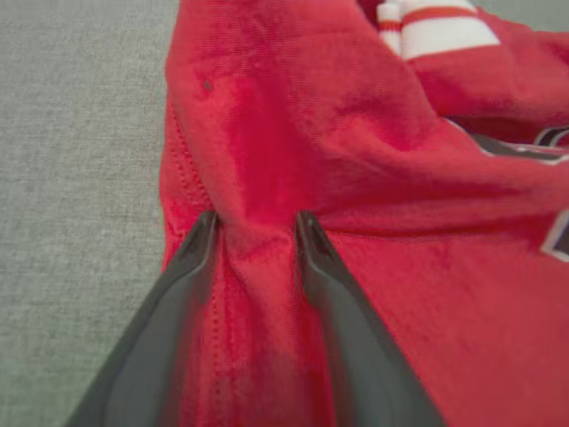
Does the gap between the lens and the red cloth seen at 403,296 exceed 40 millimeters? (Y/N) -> Y.
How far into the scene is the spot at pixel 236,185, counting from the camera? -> ~95 millimeters.
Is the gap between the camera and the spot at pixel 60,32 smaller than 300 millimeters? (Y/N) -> Y.
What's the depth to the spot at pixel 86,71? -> ~123 millimeters.
